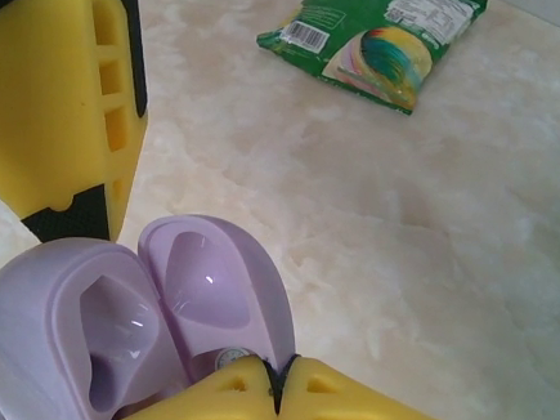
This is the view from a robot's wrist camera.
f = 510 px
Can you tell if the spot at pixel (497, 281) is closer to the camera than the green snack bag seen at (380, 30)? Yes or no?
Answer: yes
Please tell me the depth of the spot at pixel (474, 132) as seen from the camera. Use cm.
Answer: About 37 centimetres from the camera.
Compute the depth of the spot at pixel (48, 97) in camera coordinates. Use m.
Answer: Depth: 0.11 metres.
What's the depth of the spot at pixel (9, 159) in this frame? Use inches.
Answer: The spot at pixel (9, 159) sits about 5 inches away.
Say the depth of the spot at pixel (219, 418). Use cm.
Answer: Maybe 7 centimetres.
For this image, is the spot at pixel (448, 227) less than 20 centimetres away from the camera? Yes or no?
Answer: no
